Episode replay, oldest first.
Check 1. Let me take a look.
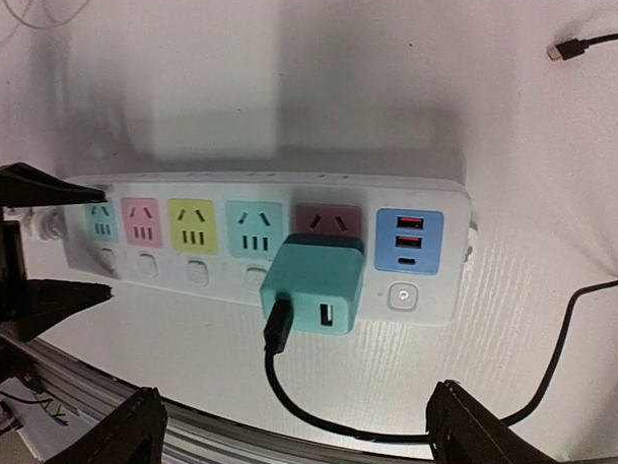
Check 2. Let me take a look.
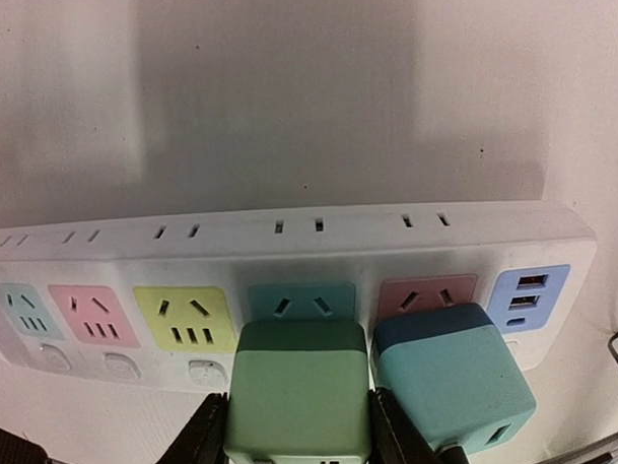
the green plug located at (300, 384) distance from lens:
89 mm
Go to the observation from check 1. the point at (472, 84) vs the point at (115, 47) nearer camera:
The point at (472, 84)
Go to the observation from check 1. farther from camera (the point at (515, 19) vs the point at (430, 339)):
The point at (430, 339)
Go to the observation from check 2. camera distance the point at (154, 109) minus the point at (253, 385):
36 mm
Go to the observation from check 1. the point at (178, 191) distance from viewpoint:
199 mm
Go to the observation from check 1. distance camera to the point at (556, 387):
202 mm
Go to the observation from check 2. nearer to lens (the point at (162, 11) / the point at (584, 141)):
The point at (162, 11)
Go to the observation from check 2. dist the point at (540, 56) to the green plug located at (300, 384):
160 mm
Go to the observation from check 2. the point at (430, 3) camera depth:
110 mm
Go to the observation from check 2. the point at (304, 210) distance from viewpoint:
129 mm
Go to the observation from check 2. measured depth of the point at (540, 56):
117 mm
